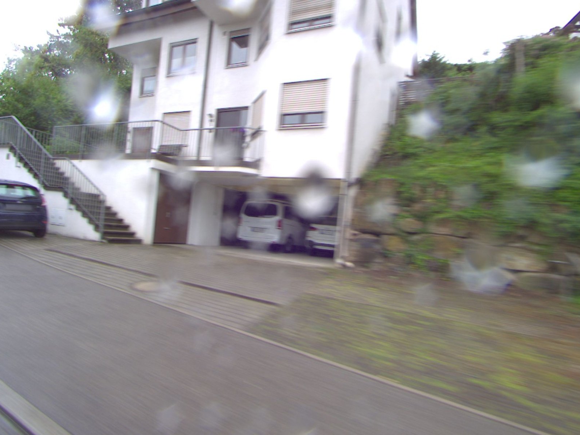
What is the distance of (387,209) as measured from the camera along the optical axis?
951cm

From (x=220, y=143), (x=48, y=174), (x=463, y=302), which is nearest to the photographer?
(x=463, y=302)

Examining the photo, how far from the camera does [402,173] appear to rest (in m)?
9.84

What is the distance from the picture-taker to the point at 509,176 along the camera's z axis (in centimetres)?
882

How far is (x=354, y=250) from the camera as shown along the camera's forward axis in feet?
30.4

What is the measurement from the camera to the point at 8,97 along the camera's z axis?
14773 mm

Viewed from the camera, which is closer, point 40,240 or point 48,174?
point 40,240

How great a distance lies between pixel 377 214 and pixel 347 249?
1177mm

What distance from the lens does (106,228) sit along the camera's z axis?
394 inches

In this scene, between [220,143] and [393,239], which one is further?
[220,143]

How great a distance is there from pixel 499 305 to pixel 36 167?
13.3m

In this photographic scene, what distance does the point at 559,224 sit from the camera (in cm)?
806

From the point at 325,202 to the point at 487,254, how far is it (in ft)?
27.4

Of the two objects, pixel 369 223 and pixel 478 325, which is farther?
pixel 369 223

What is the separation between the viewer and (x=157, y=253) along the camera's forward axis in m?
9.32

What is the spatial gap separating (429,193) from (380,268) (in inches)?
86.9

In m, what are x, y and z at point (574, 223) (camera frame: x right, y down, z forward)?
(5.91, 0.13, 7.76)

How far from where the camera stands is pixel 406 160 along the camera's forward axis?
11.4 meters

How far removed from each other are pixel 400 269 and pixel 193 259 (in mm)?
5231

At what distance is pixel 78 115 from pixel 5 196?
10391 millimetres

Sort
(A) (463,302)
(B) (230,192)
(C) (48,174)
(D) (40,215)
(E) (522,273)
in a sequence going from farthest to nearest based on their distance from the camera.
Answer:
(B) (230,192), (C) (48,174), (D) (40,215), (E) (522,273), (A) (463,302)

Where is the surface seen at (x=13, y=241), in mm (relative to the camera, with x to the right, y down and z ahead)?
(-6991, 574, 8715)

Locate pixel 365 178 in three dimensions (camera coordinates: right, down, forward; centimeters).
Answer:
(208, -103, 1008)
